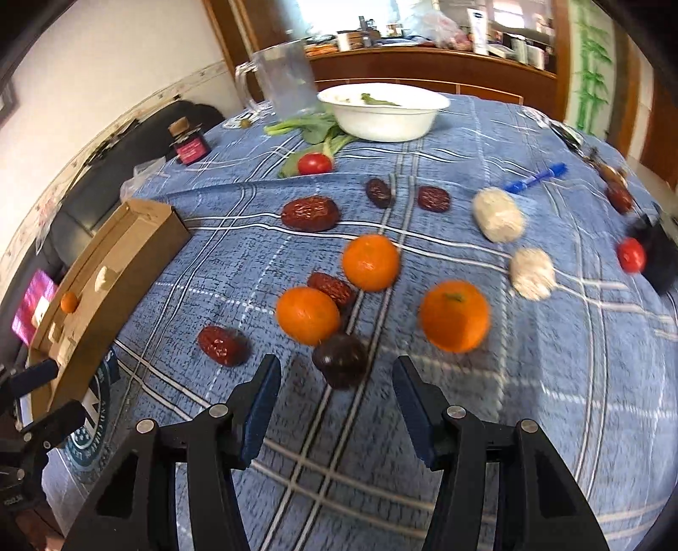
Quick sanity check: the spot at pixel column 264, row 347 more than 240 millimeters out from the camera? Write 1 for yes and 0 for no. Answer: 0
Estimate the real-world distance between the spot at pixel column 493, row 305 and the spot at pixel column 264, row 347. Use millimetres. Answer: 136 millimeters
Which one's further back, the spot at pixel column 468, row 115 or the spot at pixel column 280, row 413? Answer: the spot at pixel column 468, row 115
the depth at the spot at pixel column 548, row 335 in millimetres? Answer: 111 millimeters
Report the depth value at the spot at pixel column 382, row 430. Use millimetres. Answer: 110 millimeters
